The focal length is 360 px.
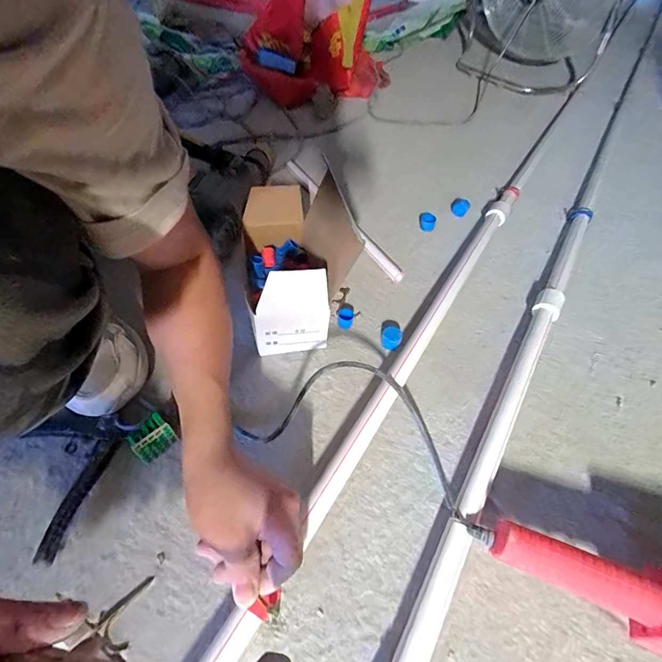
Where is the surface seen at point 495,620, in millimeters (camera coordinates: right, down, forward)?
(147, 259, 324)

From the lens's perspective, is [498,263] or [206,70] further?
[206,70]

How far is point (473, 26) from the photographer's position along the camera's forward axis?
4.440 feet

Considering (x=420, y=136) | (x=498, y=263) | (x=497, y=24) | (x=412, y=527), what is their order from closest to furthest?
(x=412, y=527)
(x=498, y=263)
(x=420, y=136)
(x=497, y=24)

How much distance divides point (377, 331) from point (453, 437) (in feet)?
0.60

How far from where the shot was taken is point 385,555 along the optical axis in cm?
35.6

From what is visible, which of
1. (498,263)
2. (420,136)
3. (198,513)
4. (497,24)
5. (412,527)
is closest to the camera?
(198,513)

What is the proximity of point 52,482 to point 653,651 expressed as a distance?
597 mm

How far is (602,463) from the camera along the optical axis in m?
0.41

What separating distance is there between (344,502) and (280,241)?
1.271ft

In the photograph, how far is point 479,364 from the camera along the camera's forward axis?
0.50 m

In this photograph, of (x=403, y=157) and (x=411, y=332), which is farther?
(x=403, y=157)

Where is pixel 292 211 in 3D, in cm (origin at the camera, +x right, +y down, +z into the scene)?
(-5.7, -18.0, 54.5)

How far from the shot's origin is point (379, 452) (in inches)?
16.59

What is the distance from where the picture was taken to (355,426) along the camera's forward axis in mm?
415

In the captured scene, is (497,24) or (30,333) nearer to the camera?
(30,333)

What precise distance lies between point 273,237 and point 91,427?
35.8cm

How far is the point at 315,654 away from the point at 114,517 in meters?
0.24

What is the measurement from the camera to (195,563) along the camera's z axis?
35.1 centimetres

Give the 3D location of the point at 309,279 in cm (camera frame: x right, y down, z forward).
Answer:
(-2.4, -5.9, 41.6)

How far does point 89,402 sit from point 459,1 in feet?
6.24

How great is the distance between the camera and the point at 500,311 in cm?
56.7

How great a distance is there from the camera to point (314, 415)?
446mm
